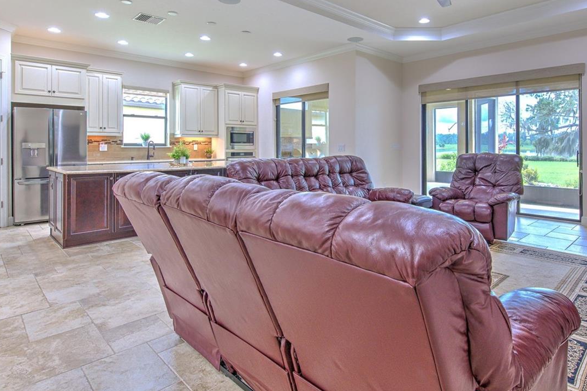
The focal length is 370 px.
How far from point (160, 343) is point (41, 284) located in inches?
65.8

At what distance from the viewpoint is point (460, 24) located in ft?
17.2

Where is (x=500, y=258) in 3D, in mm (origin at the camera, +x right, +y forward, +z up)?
(2107, 3623, -626)

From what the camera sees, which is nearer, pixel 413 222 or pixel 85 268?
pixel 413 222

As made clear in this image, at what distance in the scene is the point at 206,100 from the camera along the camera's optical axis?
25.8 ft

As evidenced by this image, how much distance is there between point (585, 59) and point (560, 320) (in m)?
5.15

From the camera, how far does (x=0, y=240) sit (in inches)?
192

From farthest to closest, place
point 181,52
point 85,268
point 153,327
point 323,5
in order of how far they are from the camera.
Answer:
point 181,52
point 323,5
point 85,268
point 153,327

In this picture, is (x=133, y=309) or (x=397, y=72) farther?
(x=397, y=72)

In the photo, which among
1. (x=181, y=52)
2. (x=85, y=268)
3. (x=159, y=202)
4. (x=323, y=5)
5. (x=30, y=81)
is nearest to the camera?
(x=159, y=202)

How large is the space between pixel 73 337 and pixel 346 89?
5.11 m

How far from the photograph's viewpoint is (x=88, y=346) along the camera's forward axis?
92.6 inches

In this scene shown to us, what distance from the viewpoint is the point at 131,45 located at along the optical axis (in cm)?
642

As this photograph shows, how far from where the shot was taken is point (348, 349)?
101 centimetres

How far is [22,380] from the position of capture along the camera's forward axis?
206cm

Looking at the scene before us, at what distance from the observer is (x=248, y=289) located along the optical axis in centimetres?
132

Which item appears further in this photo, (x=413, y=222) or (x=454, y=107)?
(x=454, y=107)

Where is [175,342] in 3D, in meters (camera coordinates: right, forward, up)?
(-0.69, 2.36, -0.85)

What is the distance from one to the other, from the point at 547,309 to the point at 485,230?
3060 millimetres

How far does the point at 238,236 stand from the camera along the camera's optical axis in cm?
117

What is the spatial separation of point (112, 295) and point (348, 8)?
430 cm

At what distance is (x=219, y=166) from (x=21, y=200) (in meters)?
2.78

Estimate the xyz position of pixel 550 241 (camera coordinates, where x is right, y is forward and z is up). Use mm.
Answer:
(3032, 4153, -535)
